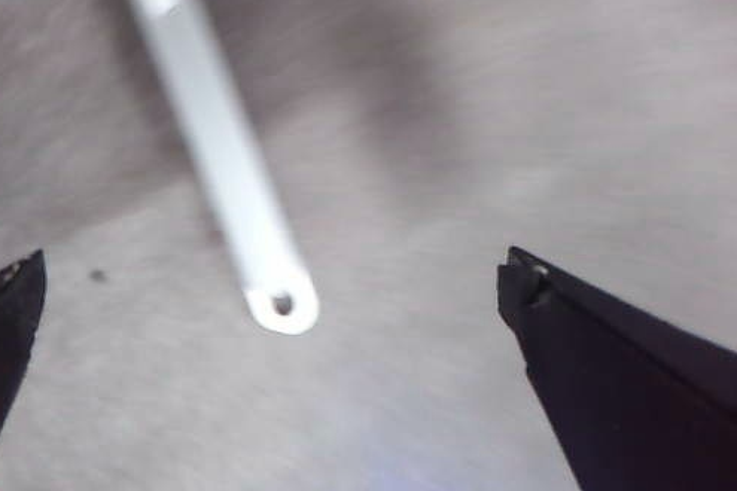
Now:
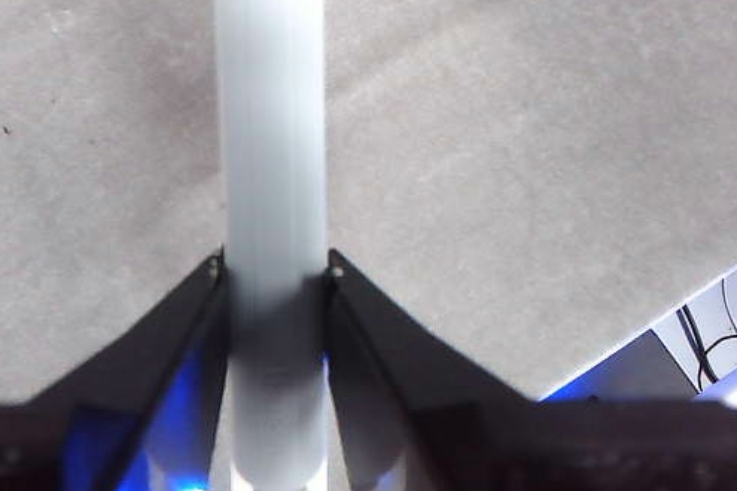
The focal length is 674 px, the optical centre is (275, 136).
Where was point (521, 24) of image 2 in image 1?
[546, 41]
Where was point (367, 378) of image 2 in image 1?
on the gripper
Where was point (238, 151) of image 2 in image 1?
moved
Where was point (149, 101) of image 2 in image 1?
out of view
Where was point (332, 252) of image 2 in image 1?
on the gripper
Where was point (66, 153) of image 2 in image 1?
out of view
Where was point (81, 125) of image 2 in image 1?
out of view
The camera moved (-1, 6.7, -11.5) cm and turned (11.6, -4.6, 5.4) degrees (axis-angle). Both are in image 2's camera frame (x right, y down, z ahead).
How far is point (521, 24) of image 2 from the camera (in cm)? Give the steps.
Match in image 1: (546, 41)
Lens distortion: small
Without the rotation = (546, 41) rotated by (-11.6, 4.6, -5.4) degrees = (603, 149)
Parallax in y = 149 - 24 = 125 px
Pixels from centre = 149 - 136 = 13 px
Depth = (focal length * move down - pixels from centre * move ahead) / parallax = (674 * 6.7 - 13 * (-11.5)) / 125 = (4515.8 - (-149.5)) / 125 = 4665.3 / 125 = 37.3 cm
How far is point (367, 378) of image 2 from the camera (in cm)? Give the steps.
Match in image 1: it moves with the camera, so can't triangulate
Estimated depth: about 9.4 cm
